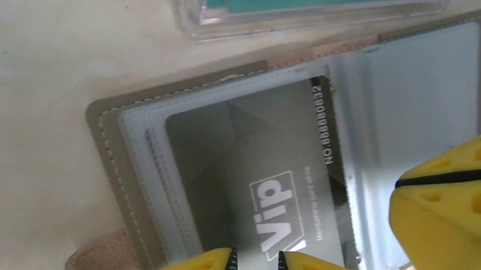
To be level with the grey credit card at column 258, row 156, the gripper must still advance 0.025 metres.
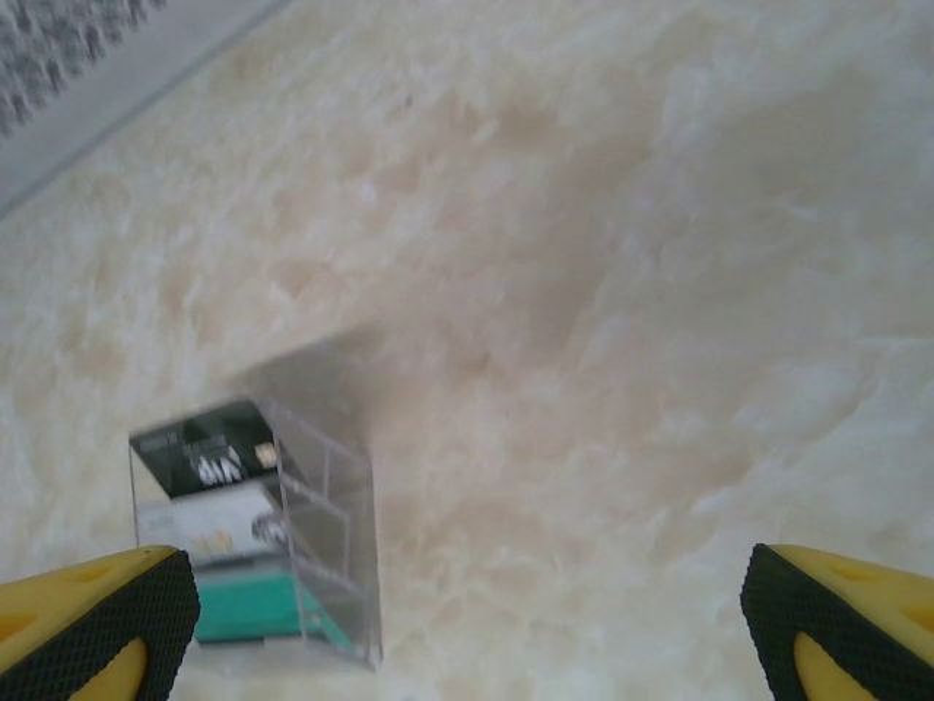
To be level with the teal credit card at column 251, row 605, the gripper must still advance 0.113 metres.
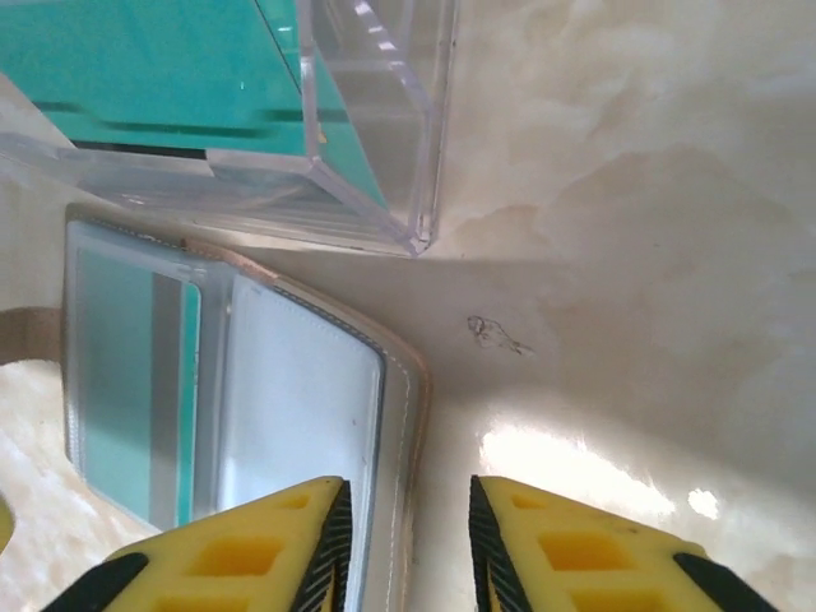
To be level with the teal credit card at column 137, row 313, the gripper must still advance 0.072 metres.
